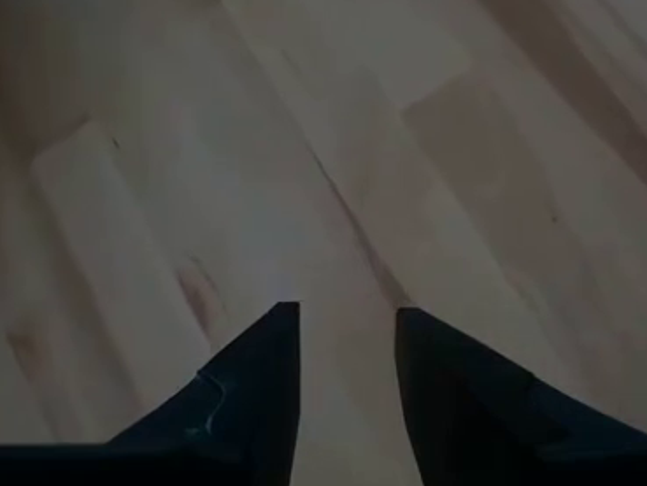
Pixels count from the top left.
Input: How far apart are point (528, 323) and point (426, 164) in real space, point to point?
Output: Around 0.089 metres, point to point.
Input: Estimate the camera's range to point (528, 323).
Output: Around 0.270 metres.
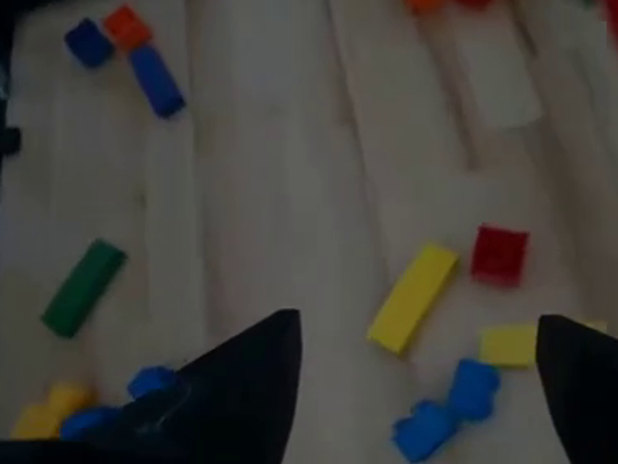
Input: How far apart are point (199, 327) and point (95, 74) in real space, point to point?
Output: Around 0.287 metres, point to point.
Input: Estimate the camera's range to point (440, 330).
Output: Around 0.337 metres.
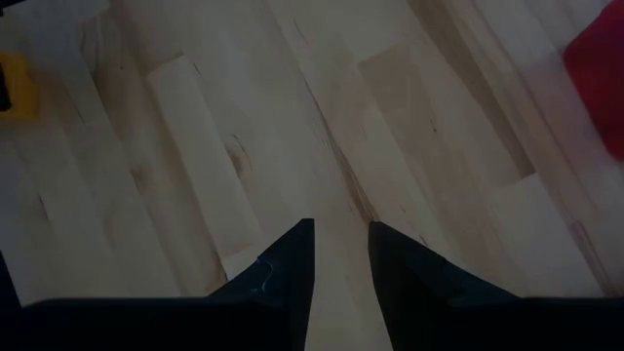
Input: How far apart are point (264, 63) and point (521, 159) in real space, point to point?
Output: Around 0.238 metres, point to point.
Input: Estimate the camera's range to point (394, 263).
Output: Around 0.080 metres.
